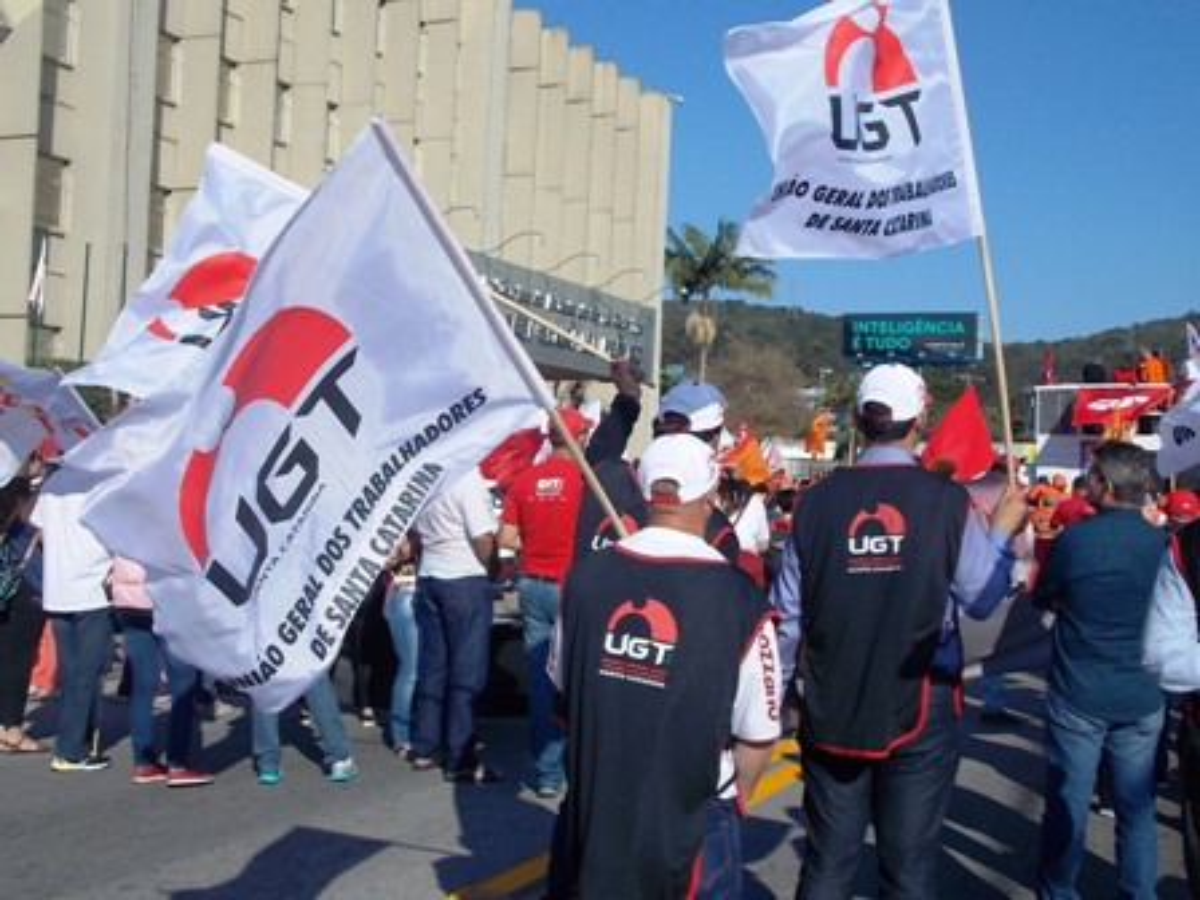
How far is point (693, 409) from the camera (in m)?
4.073
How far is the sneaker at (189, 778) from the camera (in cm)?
680.0
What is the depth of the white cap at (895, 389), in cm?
377.7
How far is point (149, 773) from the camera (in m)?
6.855
